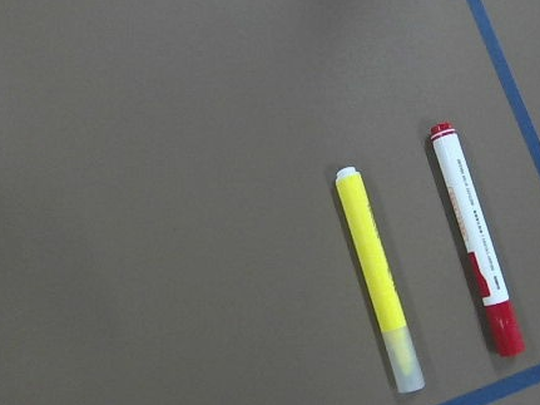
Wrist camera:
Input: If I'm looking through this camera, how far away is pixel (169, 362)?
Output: 31.9 centimetres
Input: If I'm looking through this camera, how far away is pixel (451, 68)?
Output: 37.6 centimetres
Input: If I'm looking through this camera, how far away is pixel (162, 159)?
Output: 34.4 centimetres
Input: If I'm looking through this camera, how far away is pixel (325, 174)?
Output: 35.1 centimetres
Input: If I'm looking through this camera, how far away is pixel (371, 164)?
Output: 35.6 centimetres
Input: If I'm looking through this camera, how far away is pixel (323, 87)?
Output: 36.4 centimetres
